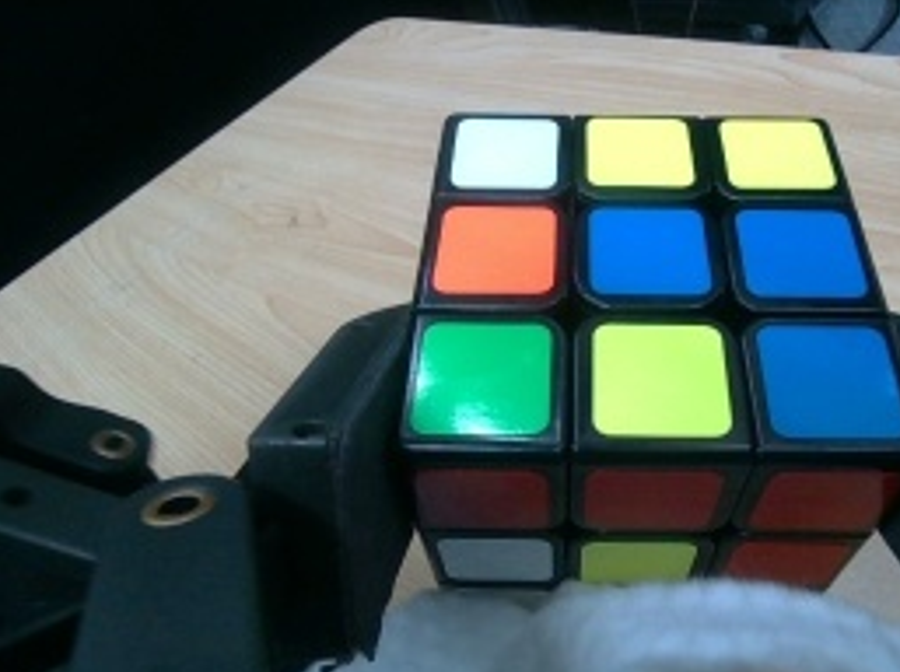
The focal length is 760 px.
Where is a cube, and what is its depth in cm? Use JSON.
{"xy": [656, 253], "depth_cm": 8.3}
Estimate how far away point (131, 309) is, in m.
0.37
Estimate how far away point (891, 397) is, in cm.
7.2
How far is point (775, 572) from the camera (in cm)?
8.9
